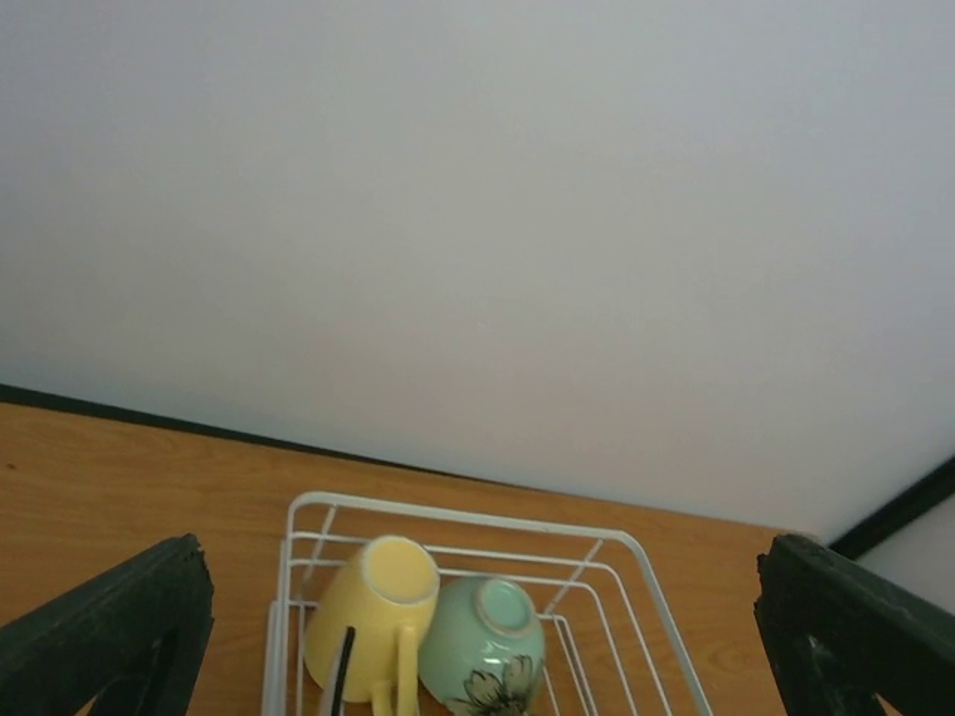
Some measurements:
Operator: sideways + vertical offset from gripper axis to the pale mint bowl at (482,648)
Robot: right by 0.003 m; down by 0.310 m
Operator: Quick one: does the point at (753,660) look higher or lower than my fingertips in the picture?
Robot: lower
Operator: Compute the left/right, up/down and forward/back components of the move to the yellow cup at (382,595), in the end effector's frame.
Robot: left by 0.062 m; down by 0.223 m; forward by 0.204 m
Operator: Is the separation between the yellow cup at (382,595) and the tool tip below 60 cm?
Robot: yes
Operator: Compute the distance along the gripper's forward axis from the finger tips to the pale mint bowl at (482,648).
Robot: 0.236 m
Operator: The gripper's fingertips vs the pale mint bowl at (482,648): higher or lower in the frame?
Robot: higher
